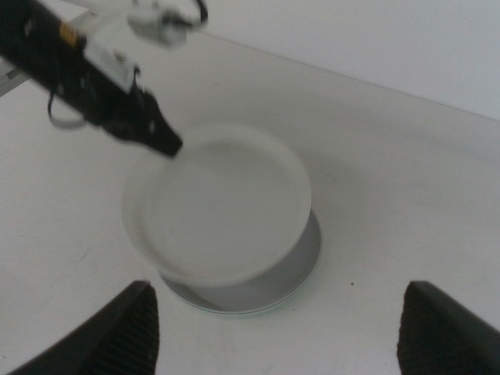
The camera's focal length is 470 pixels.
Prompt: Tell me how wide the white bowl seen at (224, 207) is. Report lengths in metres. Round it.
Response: 0.19 metres

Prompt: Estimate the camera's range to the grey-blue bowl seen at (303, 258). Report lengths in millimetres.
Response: 516 millimetres

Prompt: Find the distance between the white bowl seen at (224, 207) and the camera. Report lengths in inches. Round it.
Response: 19 inches

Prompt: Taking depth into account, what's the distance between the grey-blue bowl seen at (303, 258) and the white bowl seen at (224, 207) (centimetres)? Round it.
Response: 10 centimetres

